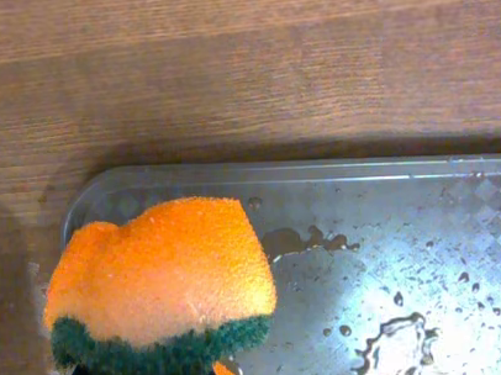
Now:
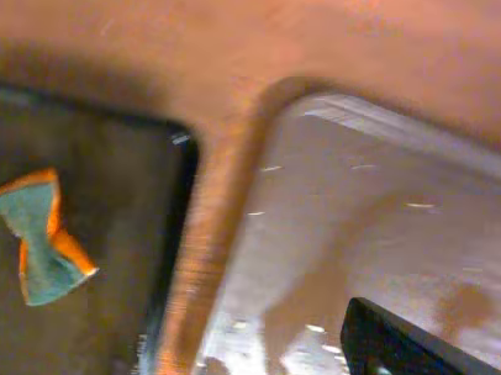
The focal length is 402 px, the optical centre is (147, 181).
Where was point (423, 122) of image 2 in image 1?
[270, 147]
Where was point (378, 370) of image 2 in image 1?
on the gripper
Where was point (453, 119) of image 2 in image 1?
[310, 127]
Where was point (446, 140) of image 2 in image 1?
[308, 158]
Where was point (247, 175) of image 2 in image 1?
hidden
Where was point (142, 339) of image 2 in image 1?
out of view
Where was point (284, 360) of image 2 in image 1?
out of view
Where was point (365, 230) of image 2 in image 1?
hidden
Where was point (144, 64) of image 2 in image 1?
out of view
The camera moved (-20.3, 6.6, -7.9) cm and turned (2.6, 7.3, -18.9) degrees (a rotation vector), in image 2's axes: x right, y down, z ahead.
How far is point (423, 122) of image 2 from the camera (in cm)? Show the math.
Same point in image 1: (270, 147)
Lens distortion: small
Corrected for the turn = (270, 147) rotated by (-2.6, -7.3, 18.9) degrees = (218, 198)
Disparity in x = 218 − 423 = -205 px
Pixels from centre = 218 − 147 = 71 px
Depth = (focal length × move right − pixels from centre × move ahead) ÷ disparity = (402 × (-20.3) − 71 × (-7.9)) ÷ (-205) = (-8160.6 − (-560.9)) ÷ (-205) = -7599.7 ÷ (-205) = 37.1 cm
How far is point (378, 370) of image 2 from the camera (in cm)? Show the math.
Same point in image 1: it moves with the camera, so can't triangulate
Depth by eye ≈ 8.2 cm
